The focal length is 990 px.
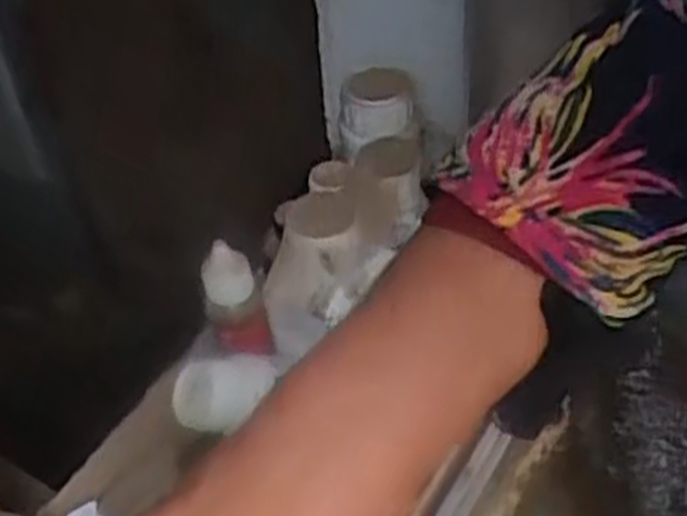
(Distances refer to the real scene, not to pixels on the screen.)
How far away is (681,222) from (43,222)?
157.3 centimetres

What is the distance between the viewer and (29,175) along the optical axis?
5.444 feet

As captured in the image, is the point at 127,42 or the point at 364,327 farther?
the point at 127,42

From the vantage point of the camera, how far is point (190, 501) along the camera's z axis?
0.307 metres

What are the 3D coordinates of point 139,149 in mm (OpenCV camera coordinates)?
(-309, -164, 1523)

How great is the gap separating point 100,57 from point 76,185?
0.311m

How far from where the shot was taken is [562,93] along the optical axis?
0.302 m

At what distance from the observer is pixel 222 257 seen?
1.468 feet

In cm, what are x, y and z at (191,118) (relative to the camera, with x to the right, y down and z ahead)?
(-21.3, -19.6, 140.9)

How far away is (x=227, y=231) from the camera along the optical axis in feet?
5.332

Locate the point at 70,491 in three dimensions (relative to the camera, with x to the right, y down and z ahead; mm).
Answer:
(-127, 109, 469)

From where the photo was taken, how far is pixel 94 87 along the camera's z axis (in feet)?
4.757

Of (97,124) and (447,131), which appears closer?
(447,131)

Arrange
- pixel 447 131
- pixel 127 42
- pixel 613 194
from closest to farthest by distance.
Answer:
pixel 613 194 → pixel 447 131 → pixel 127 42

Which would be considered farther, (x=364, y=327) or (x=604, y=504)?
(x=604, y=504)

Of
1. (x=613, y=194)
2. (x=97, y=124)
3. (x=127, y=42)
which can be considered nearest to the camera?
(x=613, y=194)

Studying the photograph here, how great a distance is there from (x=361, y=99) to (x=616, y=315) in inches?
8.93

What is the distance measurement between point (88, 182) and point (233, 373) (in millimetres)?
1251

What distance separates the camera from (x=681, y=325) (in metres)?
0.497

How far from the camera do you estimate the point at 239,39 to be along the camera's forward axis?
1.206m

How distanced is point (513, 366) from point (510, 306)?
19 mm

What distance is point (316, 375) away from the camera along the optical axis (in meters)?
0.302

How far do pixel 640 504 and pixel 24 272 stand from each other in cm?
157.0
